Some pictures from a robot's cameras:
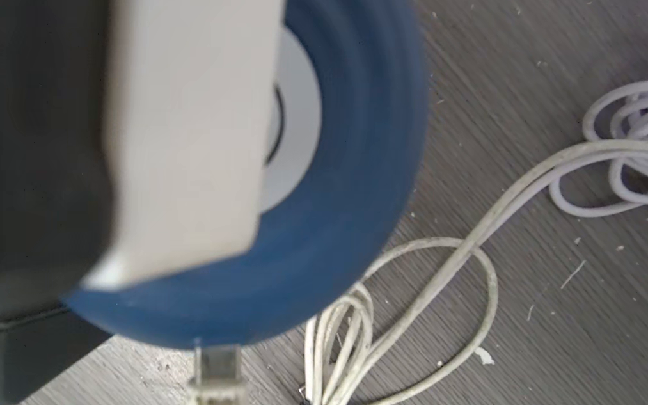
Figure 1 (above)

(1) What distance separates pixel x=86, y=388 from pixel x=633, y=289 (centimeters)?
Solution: approximately 27.8 cm
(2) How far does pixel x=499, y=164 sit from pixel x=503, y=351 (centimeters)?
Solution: approximately 8.8 cm
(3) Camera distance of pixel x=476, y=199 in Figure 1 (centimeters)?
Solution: approximately 22.8 cm
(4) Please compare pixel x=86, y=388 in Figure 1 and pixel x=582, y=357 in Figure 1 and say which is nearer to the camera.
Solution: pixel x=86, y=388 in Figure 1
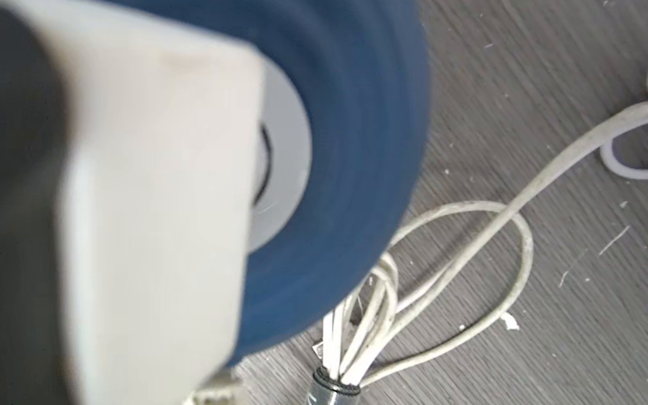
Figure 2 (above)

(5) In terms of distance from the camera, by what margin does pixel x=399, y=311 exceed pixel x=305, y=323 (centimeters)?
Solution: approximately 14.8 cm
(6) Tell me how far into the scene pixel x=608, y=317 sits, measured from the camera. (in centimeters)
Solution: approximately 23.7 cm
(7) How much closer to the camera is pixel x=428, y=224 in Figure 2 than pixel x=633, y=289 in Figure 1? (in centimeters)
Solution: 3.2 cm
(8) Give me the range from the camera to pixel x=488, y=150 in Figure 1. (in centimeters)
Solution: approximately 22.7 cm
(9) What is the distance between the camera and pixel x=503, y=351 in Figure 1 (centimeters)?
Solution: approximately 23.8 cm
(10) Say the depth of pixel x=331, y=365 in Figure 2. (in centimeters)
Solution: approximately 22.1 cm
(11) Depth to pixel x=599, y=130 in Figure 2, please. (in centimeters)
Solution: approximately 21.7 cm
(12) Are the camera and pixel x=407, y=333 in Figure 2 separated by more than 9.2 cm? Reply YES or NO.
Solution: YES
